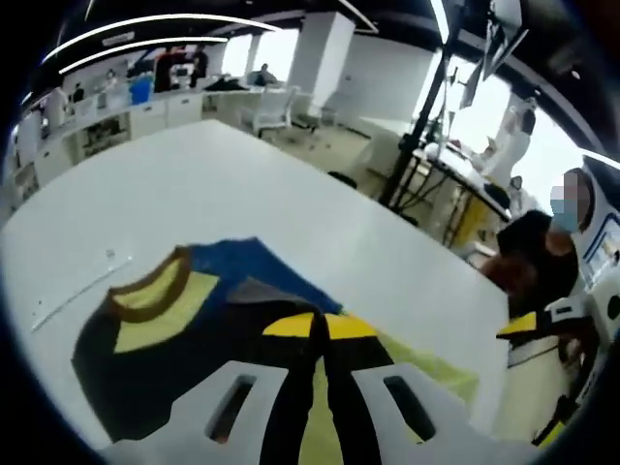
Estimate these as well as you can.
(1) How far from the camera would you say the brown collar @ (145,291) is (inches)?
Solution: 6.6 in.
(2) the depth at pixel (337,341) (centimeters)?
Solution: 7.9 cm.
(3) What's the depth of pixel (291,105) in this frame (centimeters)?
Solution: 204.9 cm.
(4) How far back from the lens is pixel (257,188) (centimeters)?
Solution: 37.6 cm.
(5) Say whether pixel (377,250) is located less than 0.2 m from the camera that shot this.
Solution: No.
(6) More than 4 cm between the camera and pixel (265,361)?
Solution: Yes.
